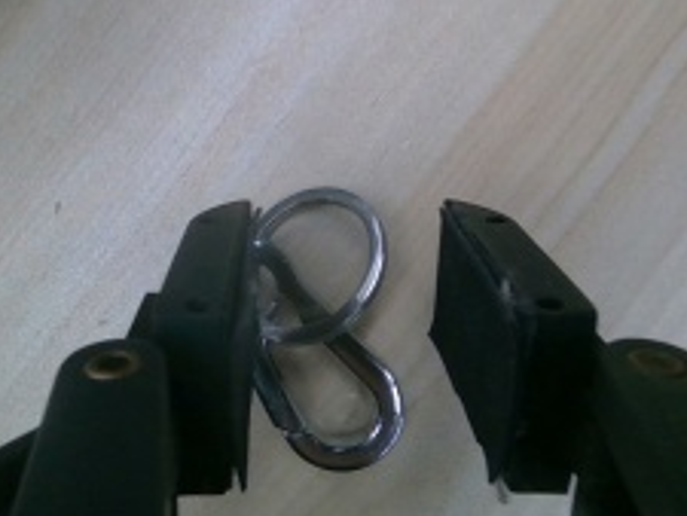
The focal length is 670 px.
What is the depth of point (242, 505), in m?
0.13
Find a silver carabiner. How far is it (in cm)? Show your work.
Position in the image: (325, 328)
Edges: (306, 194), (336, 467)
Size in the image = √((336 - 306)² + (467 - 194)²) = 275 px
Physical size ≈ 5.2 cm
Depth = focal length · physical size / size in the image = 670 · 5.2 / 275 = 12.7 cm
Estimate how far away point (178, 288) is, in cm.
7.7
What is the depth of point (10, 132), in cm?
13.3
